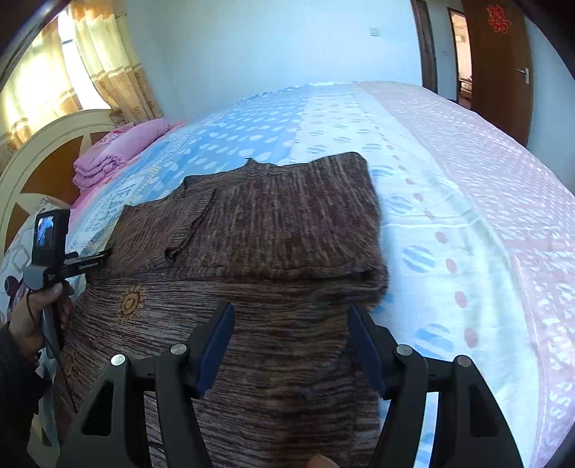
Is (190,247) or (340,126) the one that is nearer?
(190,247)

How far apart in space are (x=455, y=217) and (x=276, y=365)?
209mm

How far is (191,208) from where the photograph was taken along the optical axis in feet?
0.877

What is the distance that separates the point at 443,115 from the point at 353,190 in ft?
1.564

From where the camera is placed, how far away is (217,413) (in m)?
0.108

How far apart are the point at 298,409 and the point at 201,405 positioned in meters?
0.066

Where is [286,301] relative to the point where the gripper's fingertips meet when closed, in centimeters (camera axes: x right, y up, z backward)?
(-0.3, -0.2, -2.6)

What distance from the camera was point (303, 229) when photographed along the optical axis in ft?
0.647

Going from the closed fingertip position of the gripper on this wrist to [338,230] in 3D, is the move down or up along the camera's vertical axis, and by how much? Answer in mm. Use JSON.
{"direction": "up", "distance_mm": 51}

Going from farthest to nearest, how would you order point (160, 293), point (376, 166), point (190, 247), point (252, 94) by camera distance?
point (252, 94) > point (376, 166) > point (190, 247) > point (160, 293)

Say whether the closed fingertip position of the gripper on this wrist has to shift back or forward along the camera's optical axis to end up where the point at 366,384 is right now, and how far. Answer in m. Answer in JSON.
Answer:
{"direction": "back", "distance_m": 0.025}

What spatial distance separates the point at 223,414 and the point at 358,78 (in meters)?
2.191

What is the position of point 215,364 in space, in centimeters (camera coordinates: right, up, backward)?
(-3.0, -4.8, -7.8)

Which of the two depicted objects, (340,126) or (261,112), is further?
(261,112)

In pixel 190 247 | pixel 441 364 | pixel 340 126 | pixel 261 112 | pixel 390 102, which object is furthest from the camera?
pixel 261 112

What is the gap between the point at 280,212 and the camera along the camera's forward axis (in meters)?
0.220

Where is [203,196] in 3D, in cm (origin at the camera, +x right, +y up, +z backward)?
(-11.6, 6.9, -27.9)

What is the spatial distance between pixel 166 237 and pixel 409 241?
0.265 m

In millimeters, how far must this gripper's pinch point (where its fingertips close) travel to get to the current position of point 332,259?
54

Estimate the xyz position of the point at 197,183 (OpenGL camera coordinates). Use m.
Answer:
(-0.151, 0.105, -0.328)

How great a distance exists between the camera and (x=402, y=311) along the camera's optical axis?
0.438 ft

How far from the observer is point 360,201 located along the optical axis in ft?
0.679

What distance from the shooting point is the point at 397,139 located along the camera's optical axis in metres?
0.309

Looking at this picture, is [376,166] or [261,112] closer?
[376,166]

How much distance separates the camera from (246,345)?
0.453ft

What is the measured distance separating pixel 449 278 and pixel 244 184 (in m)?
0.252

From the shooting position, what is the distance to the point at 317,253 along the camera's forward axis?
0.174 m
